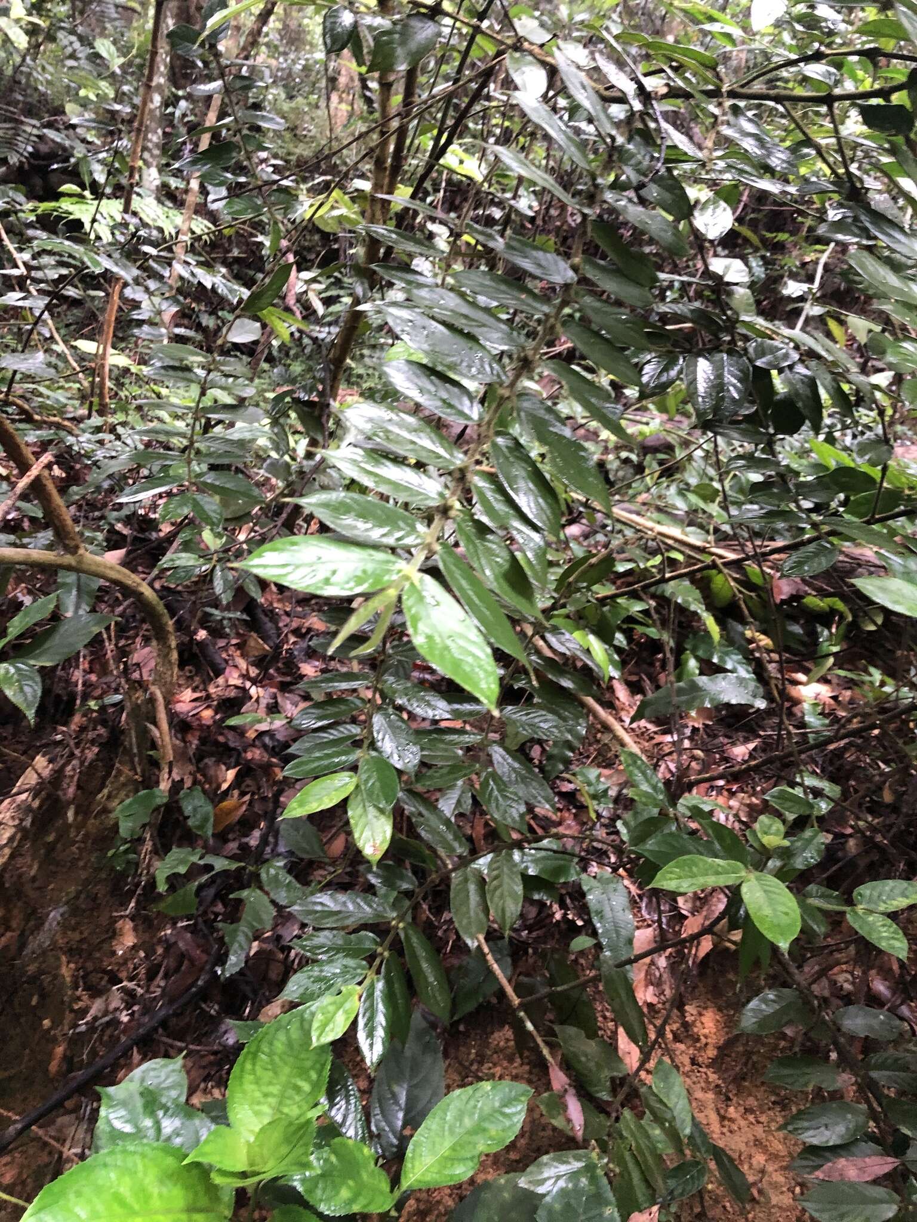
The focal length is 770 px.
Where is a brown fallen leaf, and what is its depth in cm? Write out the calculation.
Position in the image: (857, 1168)
Opposite edges: (812, 1175), (898, 1163)
Apparent size = sqrt((898 - 812)^2 + (1175 - 1163)^2) = 87 px
Actual size: about 7.1 cm
Distance from the camera = focal length * actual size / apparent size = 770 * 7.1 / 87 = 62.8 cm
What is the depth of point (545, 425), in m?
0.53
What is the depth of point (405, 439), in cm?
48.4
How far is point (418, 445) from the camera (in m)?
0.48
